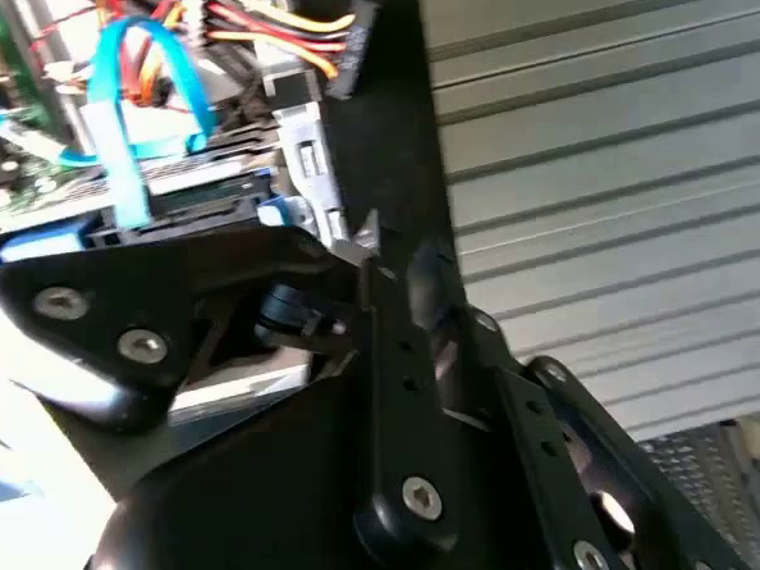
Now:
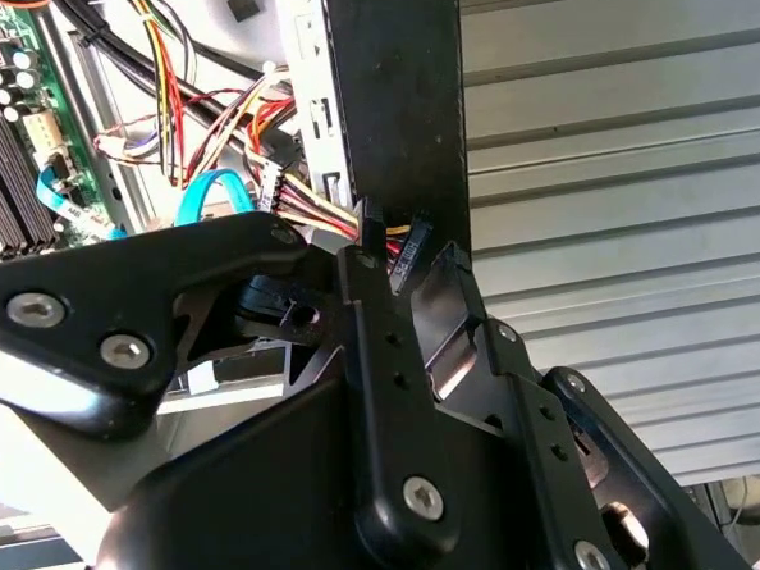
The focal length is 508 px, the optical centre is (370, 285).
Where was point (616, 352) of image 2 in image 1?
[614, 279]
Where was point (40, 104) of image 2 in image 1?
out of view
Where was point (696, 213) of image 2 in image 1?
[683, 115]
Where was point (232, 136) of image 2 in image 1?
[175, 29]
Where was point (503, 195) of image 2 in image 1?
[478, 108]
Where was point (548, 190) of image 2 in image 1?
[524, 99]
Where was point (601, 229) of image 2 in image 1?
[585, 140]
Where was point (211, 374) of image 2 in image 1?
hidden
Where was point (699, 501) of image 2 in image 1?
[718, 450]
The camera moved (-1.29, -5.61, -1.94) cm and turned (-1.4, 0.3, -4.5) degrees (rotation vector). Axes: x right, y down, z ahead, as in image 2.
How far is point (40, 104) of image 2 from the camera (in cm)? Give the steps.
Same point in image 1: out of view, so can't triangulate
Depth by eye ~ 27.6 cm
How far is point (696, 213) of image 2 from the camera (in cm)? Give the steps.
Same point in image 1: (683, 115)
Lens distortion: small
With the camera's turn undone = (683, 115) rotated by (1.4, -0.3, 4.5) degrees = (695, 127)
Shift in y = 127 - 213 = -86 px
Pixels from centre = 127 - 285 = -158 px
Depth = (focal length * move down - pixels from centre * move ahead) / shift = (508 * (-5.61) - (-158) * (-1.94)) / (-86) = (-2849.88 - 306.52) / (-86) = -3156.4 / (-86) = 36.7 cm
